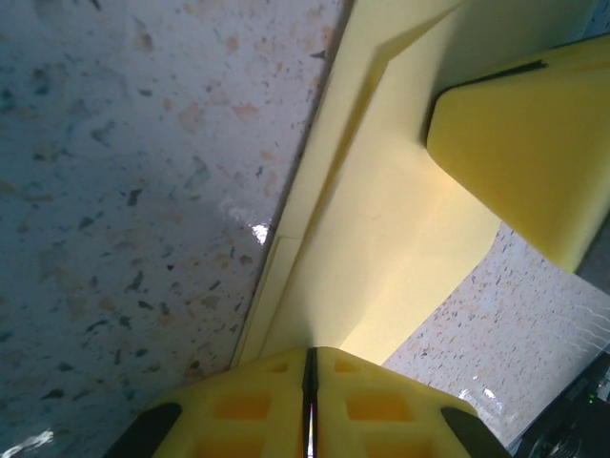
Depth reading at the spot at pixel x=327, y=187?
Roughly 7.6 cm.
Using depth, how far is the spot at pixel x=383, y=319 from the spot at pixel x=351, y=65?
Roughly 7.0 cm.
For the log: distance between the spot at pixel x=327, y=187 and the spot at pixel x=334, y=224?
Roughly 0.9 cm.
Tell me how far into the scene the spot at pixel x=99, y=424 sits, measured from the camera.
Roughly 6.5 cm.
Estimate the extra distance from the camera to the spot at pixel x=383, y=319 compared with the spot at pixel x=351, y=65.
Roughly 4.0 cm.
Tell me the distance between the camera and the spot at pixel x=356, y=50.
Roughly 6.8 cm.
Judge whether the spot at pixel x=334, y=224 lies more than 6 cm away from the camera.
Yes.
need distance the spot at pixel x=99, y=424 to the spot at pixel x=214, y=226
Roughly 4.1 cm.
